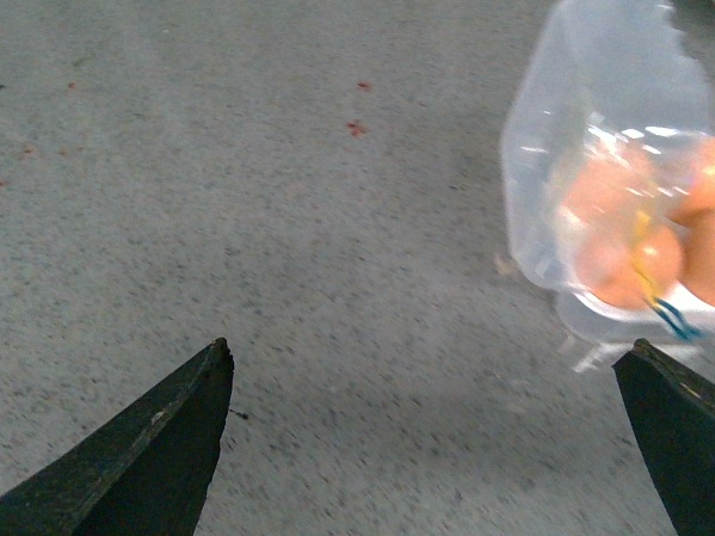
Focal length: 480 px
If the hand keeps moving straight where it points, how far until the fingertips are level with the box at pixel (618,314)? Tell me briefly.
Close to 9.1 cm.

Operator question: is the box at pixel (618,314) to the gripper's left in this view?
no

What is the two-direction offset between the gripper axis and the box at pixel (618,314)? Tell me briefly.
The gripper should go 9.6 cm right and 5.7 cm down.

